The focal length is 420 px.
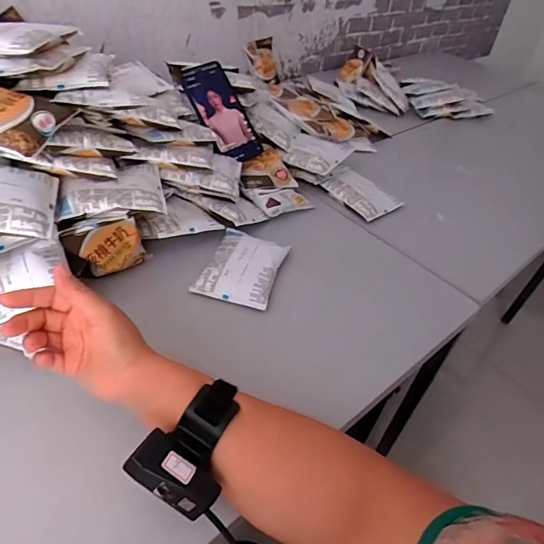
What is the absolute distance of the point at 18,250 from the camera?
45.6cm

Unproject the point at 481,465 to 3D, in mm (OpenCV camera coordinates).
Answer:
(843, 779, 1706)

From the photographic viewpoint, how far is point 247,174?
0.695 metres

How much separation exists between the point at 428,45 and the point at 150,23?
4.006 feet

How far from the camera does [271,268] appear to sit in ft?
1.839

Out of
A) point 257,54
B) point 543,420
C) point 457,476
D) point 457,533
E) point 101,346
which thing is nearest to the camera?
point 457,533

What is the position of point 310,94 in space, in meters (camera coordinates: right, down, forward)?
(0.095, -0.438, 1.039)

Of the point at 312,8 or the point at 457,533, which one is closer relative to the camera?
the point at 457,533

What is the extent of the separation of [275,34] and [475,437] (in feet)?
5.328

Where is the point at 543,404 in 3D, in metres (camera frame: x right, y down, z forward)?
(0.896, 0.439, 1.396)

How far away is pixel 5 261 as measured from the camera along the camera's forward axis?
451 millimetres

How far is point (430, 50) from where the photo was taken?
1.644m

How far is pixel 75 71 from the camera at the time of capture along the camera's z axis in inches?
19.21

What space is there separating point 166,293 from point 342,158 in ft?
1.350

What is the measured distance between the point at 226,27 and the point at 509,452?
67.79 inches

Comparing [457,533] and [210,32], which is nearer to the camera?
[457,533]

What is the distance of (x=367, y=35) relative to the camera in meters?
1.382

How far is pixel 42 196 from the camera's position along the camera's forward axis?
460 millimetres

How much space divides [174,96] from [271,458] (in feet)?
1.901

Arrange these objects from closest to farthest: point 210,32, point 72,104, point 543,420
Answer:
1. point 72,104
2. point 210,32
3. point 543,420

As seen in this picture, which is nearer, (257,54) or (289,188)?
(289,188)

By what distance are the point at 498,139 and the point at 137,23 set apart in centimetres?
89.6

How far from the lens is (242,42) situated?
3.460 ft
